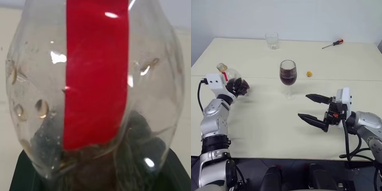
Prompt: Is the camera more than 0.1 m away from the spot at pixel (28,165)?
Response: no

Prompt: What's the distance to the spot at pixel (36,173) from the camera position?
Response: roughly 0.062 m

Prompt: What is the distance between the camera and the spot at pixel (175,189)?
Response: roughly 0.065 m

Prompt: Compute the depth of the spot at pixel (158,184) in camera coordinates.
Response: roughly 0.070 m

